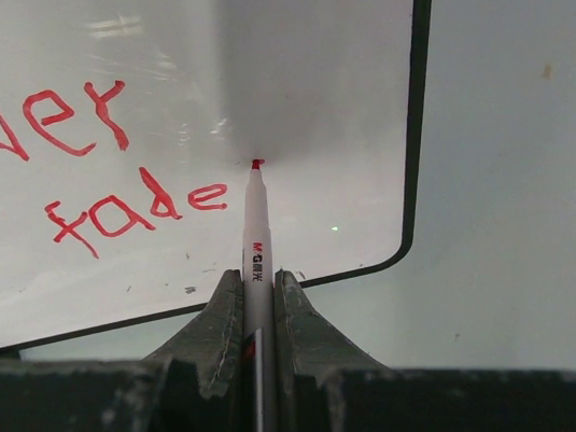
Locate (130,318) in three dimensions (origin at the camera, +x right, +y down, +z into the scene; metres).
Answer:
(-0.086, 0.055, 0.245)

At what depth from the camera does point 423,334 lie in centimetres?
26.9

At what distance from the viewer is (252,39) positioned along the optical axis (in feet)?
0.483

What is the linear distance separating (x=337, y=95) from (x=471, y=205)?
139 millimetres

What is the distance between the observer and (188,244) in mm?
211

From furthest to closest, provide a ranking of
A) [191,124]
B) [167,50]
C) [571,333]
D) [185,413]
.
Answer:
[571,333] → [191,124] → [167,50] → [185,413]

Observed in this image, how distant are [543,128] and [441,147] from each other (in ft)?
0.189

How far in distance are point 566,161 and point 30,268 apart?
288 millimetres

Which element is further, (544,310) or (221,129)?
(544,310)

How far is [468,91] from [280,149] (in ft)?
0.476

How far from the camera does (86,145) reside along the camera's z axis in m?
0.165

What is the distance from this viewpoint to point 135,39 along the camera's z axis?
0.462ft

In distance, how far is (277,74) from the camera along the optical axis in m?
0.158

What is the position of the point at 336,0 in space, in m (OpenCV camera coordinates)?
(0.014, -0.065, 0.143)

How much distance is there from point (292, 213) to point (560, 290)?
171 mm

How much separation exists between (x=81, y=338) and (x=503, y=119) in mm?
278

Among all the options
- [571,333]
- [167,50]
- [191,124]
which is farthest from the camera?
[571,333]

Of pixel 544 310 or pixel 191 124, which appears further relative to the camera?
pixel 544 310

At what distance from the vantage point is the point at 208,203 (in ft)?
0.639

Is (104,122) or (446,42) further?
(446,42)

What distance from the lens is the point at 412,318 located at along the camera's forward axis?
0.884ft

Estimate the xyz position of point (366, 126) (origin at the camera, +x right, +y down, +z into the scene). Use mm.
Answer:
(30, -34, 179)

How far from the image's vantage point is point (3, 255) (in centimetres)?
19.6
